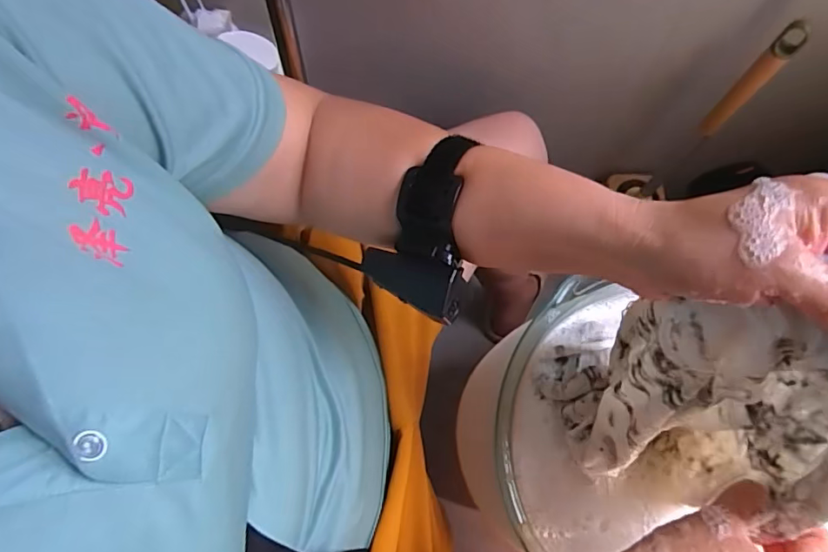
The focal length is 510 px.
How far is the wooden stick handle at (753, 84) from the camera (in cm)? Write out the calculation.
Endpoints: (807, 24), (699, 134)
Actual span ≈ 18.1 cm
Span in the image = √((807 - 699)² + (134 - 24)²) = 154 px
Depth = focal length · actual span / span in the image = 510 · 18.1 / 154 = 59.9 cm
